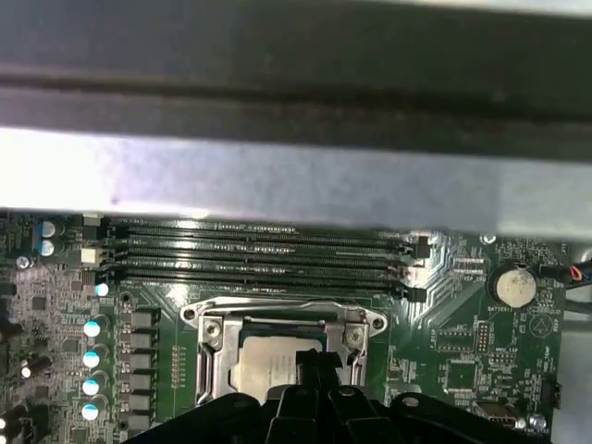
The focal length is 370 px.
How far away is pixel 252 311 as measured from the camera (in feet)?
0.60

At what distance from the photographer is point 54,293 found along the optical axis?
18.2cm

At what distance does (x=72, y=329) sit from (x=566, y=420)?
0.27 m

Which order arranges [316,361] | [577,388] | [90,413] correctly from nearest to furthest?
1. [316,361]
2. [90,413]
3. [577,388]

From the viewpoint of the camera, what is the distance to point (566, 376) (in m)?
0.20

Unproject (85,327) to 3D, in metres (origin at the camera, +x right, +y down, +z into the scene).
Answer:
(-0.101, 0.049, 0.174)

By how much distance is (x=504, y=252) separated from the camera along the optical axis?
0.608 ft

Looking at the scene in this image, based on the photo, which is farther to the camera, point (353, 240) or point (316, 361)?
point (353, 240)

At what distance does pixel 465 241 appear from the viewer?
0.18 m

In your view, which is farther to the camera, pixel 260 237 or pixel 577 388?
pixel 577 388

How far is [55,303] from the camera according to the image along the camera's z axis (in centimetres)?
18.2

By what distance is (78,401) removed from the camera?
18.5 centimetres

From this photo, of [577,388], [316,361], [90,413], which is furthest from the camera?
[577,388]

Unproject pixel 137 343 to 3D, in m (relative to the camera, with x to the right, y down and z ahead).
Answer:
(-0.077, 0.057, 0.177)

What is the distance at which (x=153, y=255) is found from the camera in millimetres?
180

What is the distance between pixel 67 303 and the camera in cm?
18.2

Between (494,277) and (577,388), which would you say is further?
(577,388)

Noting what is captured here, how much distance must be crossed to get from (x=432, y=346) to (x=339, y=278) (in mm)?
60

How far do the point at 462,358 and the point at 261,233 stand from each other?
12.2 cm

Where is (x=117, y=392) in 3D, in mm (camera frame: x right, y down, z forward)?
(-91, 85, 185)

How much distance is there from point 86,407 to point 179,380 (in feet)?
0.15

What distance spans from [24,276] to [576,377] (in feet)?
0.99

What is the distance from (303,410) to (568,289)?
182 millimetres
